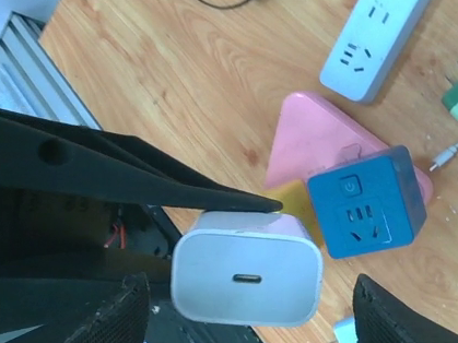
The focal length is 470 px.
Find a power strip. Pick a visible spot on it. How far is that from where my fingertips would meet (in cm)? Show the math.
Where the fingertips would meet: at (251, 280), depth ≈ 14.9 cm
Power strip: at (379, 14), depth ≈ 35.6 cm
Ahead = object depth - fingertip depth = 35.6 - 14.9 = 20.7 cm
Right of the fingertips ≈ 8.9 cm
Down from the fingertips ≈ -17.5 cm
Distance = √(ahead² + right² + down²) = √(20.7² + 8.9² + (-17.5)²) = 28.5 cm
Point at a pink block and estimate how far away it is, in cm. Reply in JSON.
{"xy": [308, 139], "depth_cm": 37.2}
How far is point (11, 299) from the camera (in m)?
0.140
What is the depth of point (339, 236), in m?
0.315
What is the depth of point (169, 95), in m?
0.497
